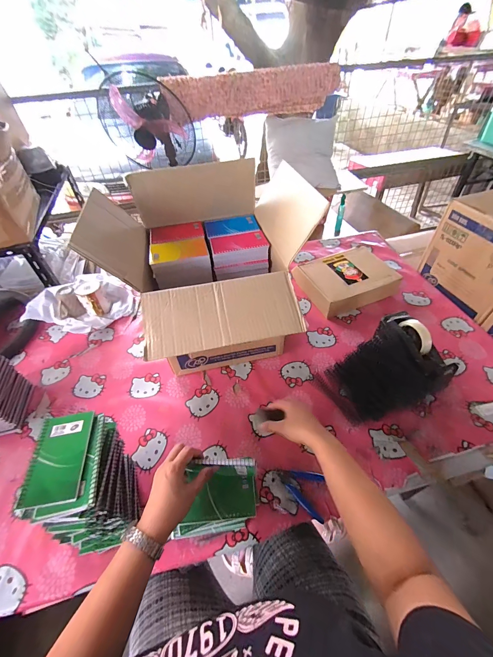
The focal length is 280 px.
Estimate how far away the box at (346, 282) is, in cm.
91.8
